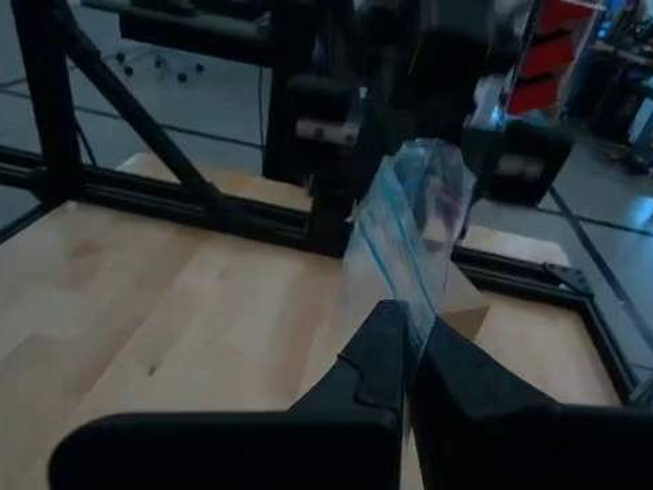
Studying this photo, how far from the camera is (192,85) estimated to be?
349.8cm

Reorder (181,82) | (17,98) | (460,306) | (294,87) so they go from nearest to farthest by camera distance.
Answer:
(294,87)
(460,306)
(17,98)
(181,82)

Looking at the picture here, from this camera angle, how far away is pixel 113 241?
563 mm

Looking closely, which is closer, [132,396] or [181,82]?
[132,396]

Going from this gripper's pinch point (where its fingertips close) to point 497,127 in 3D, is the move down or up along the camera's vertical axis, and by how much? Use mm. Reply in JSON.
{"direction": "up", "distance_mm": 93}

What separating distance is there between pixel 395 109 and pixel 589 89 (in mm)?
4711

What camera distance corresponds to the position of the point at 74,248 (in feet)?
1.778

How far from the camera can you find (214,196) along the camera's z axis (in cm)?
59.6

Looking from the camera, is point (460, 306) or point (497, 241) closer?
point (460, 306)

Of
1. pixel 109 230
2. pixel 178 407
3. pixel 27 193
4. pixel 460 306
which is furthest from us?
pixel 27 193

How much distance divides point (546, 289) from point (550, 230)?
2.142m

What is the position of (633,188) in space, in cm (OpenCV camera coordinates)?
(237.4, -43.8, 323.2)

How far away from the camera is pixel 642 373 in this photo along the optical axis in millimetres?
478

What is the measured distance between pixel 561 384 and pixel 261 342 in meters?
0.329

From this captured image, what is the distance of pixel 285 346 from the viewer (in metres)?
0.459

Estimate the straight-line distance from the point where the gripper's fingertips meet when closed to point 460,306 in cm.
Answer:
38.8

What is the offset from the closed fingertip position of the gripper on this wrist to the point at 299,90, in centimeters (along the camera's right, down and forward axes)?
(-3.4, -11.0, 15.5)

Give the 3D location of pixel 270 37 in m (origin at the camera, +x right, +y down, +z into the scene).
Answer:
(-0.107, -0.397, 0.852)

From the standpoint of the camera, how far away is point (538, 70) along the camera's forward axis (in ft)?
10.565

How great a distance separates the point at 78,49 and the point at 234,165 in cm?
200.7

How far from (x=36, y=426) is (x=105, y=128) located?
8.684 ft

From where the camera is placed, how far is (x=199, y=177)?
585 millimetres

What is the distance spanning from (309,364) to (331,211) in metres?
0.211

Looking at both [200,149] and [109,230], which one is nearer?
[109,230]

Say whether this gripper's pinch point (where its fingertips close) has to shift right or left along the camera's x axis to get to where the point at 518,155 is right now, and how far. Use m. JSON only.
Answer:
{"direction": "right", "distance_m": 0.114}

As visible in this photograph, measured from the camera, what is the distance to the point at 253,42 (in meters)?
0.856

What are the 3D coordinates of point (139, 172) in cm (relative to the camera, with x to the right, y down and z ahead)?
(-28.5, -11.2, 69.6)
